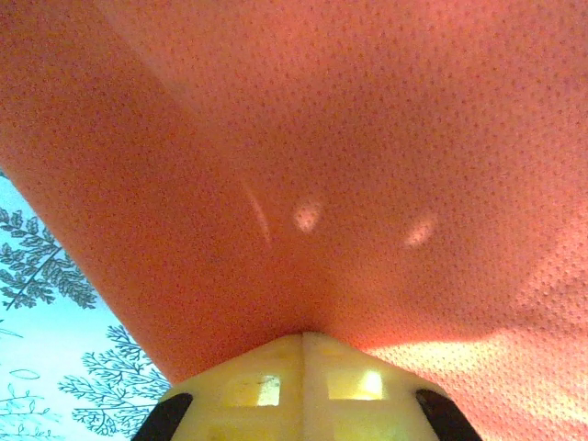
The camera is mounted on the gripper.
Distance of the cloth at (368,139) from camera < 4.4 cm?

no

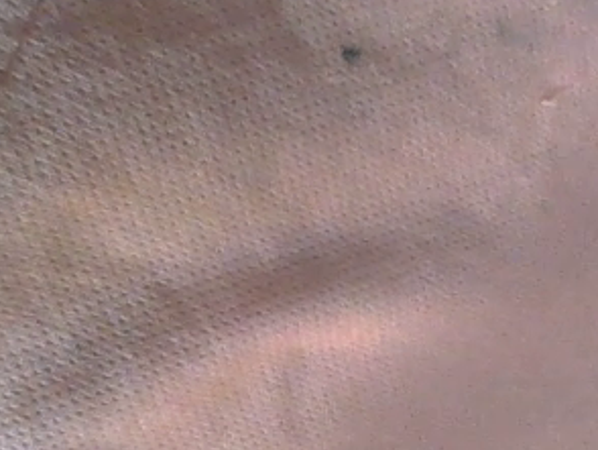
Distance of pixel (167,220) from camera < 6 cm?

no

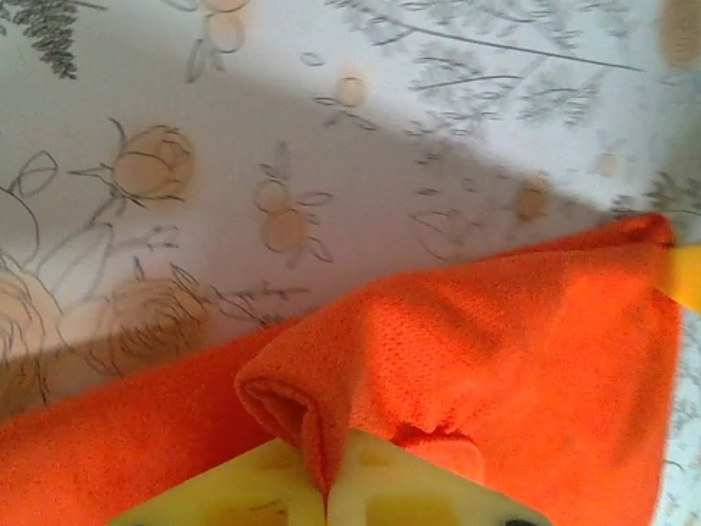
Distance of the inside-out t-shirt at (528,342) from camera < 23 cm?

yes

